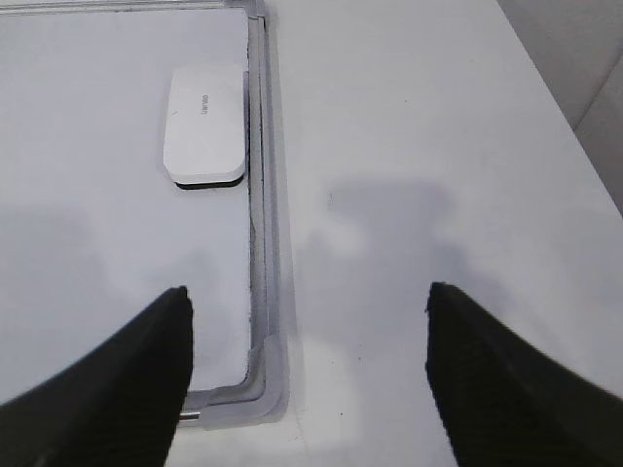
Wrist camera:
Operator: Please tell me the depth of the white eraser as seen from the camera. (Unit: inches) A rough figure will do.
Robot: It's 15 inches away.
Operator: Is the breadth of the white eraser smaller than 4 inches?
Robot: yes
